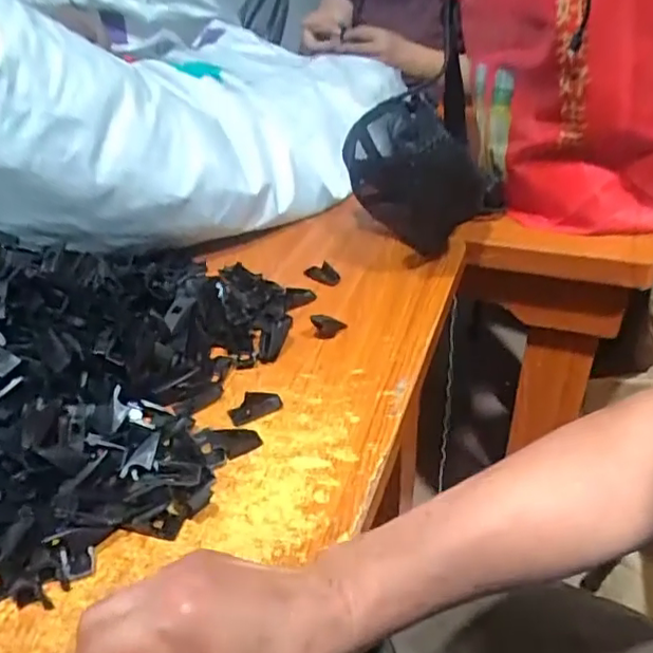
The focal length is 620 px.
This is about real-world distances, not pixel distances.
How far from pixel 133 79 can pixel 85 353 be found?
26.7 cm

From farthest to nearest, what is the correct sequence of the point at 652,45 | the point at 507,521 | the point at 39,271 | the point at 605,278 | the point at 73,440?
the point at 605,278 → the point at 652,45 → the point at 39,271 → the point at 73,440 → the point at 507,521

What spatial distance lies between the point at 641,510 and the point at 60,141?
50.0cm

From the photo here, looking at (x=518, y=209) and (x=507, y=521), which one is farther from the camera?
(x=518, y=209)

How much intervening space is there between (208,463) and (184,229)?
0.287m

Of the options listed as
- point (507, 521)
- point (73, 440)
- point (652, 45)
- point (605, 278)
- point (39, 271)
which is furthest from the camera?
point (605, 278)

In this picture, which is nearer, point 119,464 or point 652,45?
point 119,464

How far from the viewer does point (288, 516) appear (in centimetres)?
41.0

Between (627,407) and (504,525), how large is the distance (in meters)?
0.102

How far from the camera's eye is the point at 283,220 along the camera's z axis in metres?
0.721

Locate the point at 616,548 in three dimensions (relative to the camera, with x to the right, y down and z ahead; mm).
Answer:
(151, 116, 326)

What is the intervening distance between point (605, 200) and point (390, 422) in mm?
419

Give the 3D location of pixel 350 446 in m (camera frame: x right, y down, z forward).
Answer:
(0.017, 0.088, 0.460)

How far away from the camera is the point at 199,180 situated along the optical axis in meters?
0.613

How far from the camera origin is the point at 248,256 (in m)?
0.692

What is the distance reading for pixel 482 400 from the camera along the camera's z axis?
1.372 metres

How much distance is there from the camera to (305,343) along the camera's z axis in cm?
56.5

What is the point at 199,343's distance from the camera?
1.706 ft

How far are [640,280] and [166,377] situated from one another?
0.515 m

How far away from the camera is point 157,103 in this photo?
609 millimetres

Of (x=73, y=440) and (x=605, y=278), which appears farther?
(x=605, y=278)

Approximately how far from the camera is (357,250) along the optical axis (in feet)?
2.370

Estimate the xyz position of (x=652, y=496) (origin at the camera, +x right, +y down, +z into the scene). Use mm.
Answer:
(172, 89, 329)
